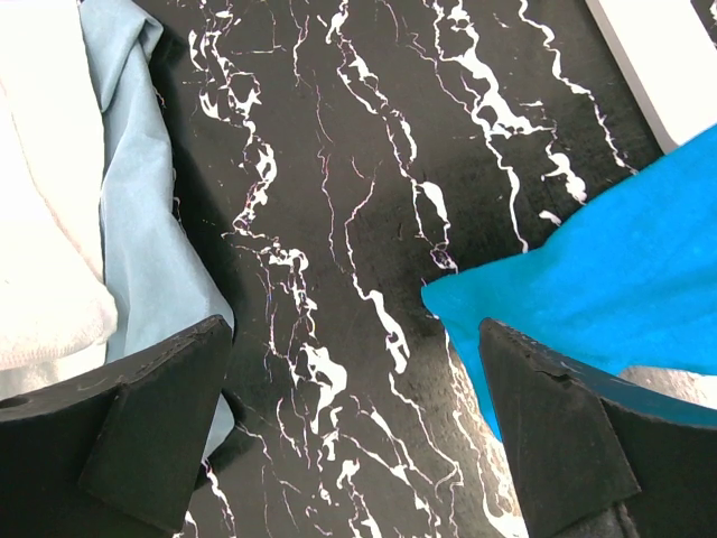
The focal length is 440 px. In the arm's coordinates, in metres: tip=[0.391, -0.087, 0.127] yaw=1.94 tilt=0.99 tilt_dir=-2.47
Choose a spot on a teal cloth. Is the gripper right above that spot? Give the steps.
Teal cloth: at (616, 294)
Spot straight below the gripper: (438, 317)
Error right in the image ≈ 0.087 m
Error up in the image ≈ 0.014 m
Image right, in the arm's axes = (cos(yaw), sin(yaw)) = (cos(1.94), sin(1.94)) = (-0.361, 0.933)
Image up, in the arm's axes = (-sin(yaw), cos(yaw)) = (-0.933, -0.361)
Move = error right * image right + error up * image up = 0.087 * (-0.361, 0.933) + 0.014 * (-0.933, -0.361) = (-0.044, 0.076) m
Goal = tip + move = (0.391, -0.087) + (-0.044, 0.076) = (0.347, -0.011) m
Length of the move = sqrt((-0.044)^2 + 0.076^2) = 0.088 m
Lined up (within 0.02 m)? 0.088 >= 0.02, so no
